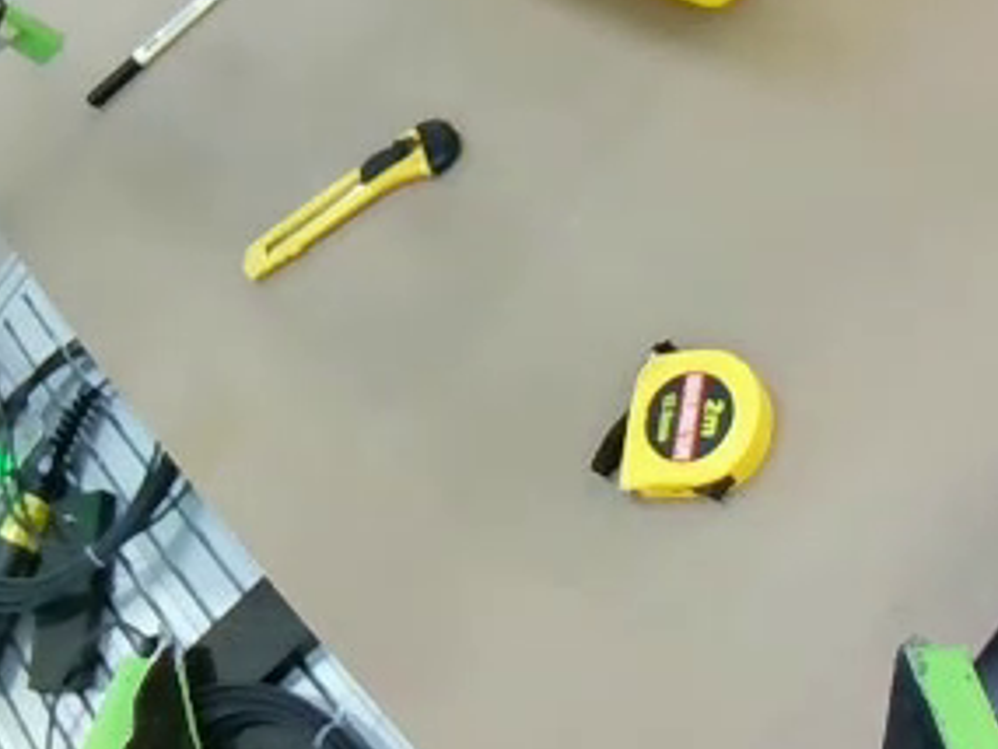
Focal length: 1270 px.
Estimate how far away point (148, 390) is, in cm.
71.6
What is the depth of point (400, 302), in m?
0.642
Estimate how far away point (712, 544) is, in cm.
49.6
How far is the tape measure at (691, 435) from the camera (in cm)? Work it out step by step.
True span ≈ 6.4 cm
Endpoints: (659, 496), (734, 354)
Span in pixels = √((734 - 659)² + (496 - 354)²) = 161 px
Distance from the camera = focal length · true span / span in pixels = 1270 · 6.4 / 161 = 50.5 cm
